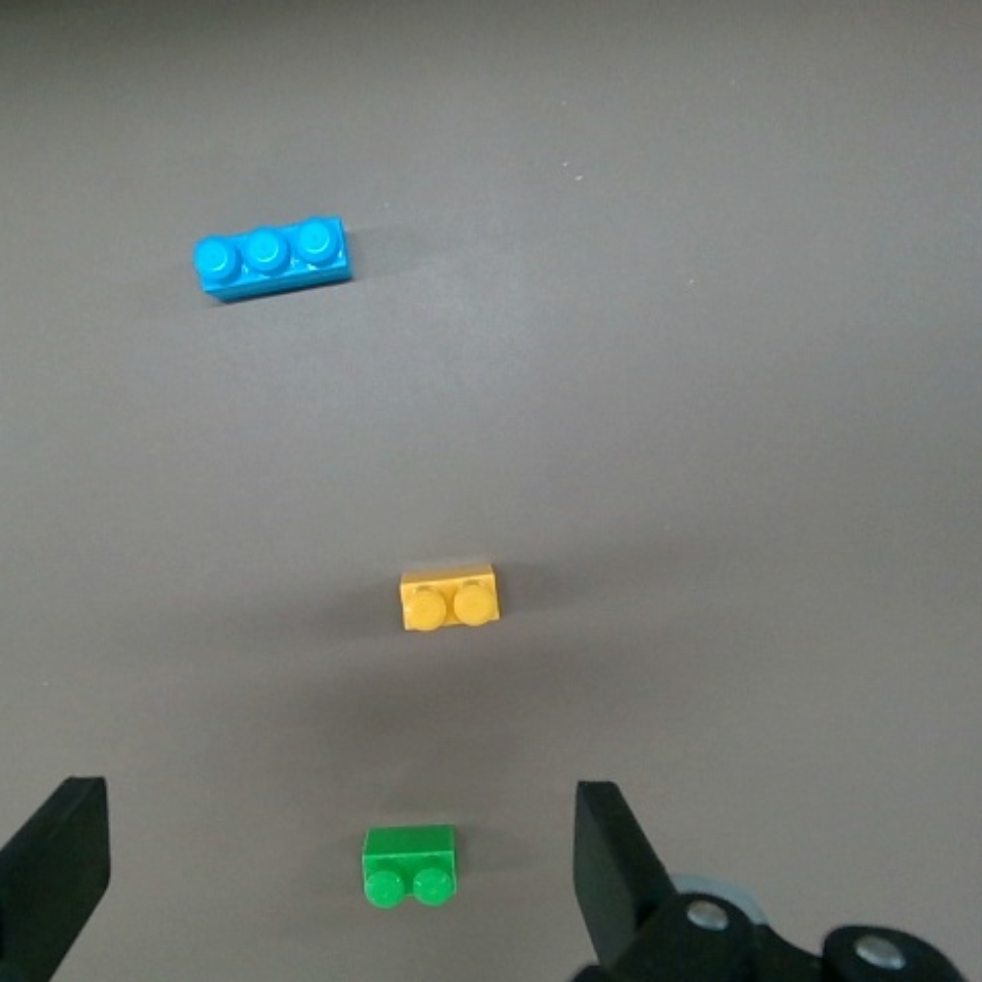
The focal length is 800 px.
If you slide a sheet of paper down over the printed photo from its top edge, which of the small orange-yellow plastic two-stud brick @ (444, 598) or the block @ (291, 256) gets hidden first?

the block

If you average the pixel positions of the block @ (291, 256) and the small orange-yellow plastic two-stud brick @ (444, 598), is the result to the left or right of the block @ (291, 256)?

right

In image coordinates where x increases rightward, what sign, positive or negative, does the horizontal displacement from the small orange-yellow plastic two-stud brick @ (444, 598) to the block @ (291, 256) have?

negative

